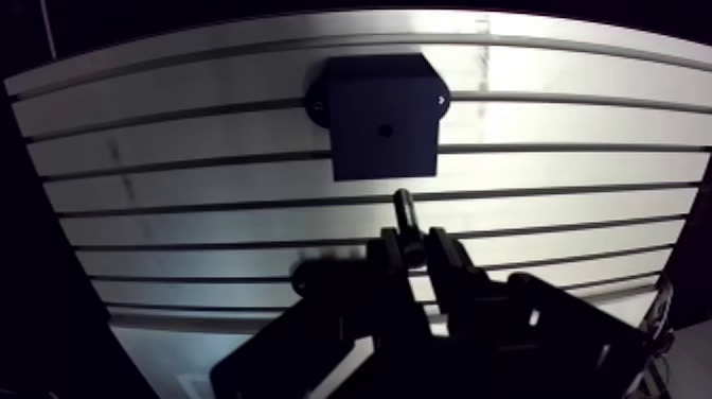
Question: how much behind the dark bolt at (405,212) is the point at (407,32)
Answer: approx. 10.0 centimeters

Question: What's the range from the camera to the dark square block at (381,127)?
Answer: approx. 27.0 centimeters

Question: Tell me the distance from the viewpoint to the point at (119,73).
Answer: approx. 31.5 centimeters

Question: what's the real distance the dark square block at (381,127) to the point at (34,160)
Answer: approx. 37.9 centimeters

